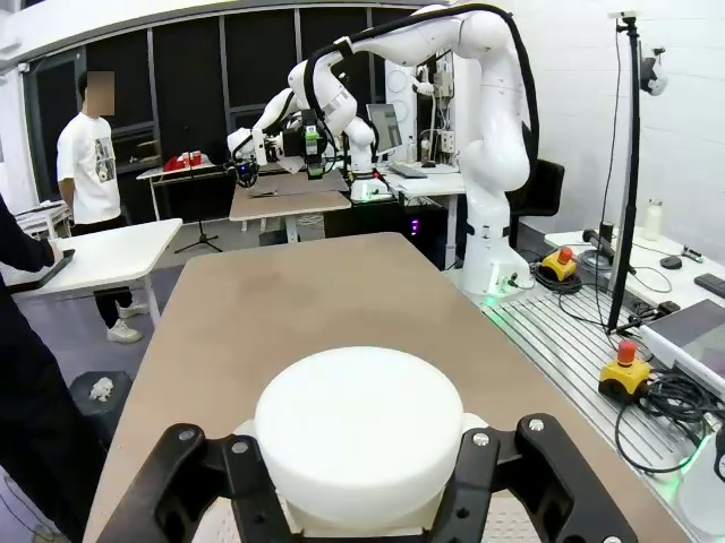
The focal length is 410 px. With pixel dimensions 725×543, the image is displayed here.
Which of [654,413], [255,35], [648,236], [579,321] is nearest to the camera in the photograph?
[654,413]

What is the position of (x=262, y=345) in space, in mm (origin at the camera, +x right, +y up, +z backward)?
(-159, -108, -643)

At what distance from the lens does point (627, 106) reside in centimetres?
240.9

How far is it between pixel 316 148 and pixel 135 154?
4248 millimetres

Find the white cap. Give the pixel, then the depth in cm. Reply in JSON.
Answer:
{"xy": [357, 429], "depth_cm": 8.8}

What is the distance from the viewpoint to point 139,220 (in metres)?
4.297

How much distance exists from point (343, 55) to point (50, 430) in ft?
3.980

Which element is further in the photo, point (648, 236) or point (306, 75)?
point (648, 236)

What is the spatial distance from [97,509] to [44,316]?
10.754 ft

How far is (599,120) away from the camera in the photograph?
2683mm

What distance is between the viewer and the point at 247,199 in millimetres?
2173

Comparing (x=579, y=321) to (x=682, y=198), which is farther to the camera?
(x=682, y=198)

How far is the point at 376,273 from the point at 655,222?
3.808ft

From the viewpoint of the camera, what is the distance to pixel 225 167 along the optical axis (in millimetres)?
4087

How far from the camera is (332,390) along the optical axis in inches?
4.03

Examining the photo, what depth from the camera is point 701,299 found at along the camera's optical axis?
0.865 metres

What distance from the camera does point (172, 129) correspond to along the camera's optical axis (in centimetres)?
404.7

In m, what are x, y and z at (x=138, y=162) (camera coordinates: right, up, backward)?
(-2.507, 1.319, -4.044)
